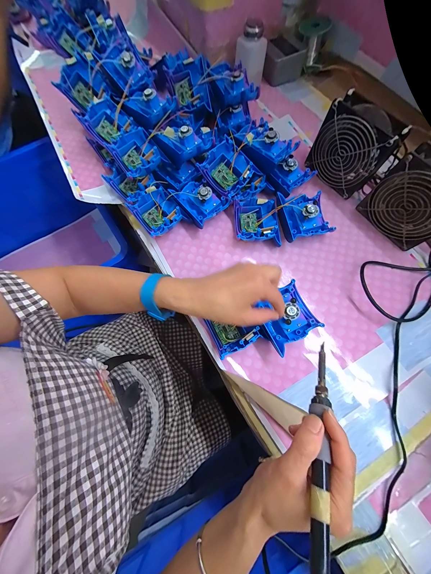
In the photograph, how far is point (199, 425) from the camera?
46.9 centimetres

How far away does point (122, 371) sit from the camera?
0.371 metres

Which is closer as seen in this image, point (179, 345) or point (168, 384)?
point (168, 384)

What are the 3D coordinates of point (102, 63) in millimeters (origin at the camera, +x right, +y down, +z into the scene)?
(-208, -412, 370)

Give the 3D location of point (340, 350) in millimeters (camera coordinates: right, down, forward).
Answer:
(195, 99, 315)

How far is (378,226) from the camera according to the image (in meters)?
0.378

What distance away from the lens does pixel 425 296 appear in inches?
13.20

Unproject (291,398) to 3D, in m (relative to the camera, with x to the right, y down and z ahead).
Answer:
(0.111, 0.162, 0.293)

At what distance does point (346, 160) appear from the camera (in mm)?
353

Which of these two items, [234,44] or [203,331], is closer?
[203,331]

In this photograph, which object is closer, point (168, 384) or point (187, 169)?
point (187, 169)

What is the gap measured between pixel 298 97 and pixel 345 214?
13.59 inches

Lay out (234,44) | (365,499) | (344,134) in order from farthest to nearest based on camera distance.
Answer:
(234,44)
(344,134)
(365,499)

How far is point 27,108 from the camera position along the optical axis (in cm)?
64.6

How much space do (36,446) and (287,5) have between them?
875 mm

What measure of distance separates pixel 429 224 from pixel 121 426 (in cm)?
51.8

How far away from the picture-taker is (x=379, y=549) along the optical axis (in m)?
0.247

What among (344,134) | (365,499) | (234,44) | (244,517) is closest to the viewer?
(244,517)

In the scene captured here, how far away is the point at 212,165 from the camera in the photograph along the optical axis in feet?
1.195

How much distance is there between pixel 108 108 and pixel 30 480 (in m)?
0.531

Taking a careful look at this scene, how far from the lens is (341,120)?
1.073 feet

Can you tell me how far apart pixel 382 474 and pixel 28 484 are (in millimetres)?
389

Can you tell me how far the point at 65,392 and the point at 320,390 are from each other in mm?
257
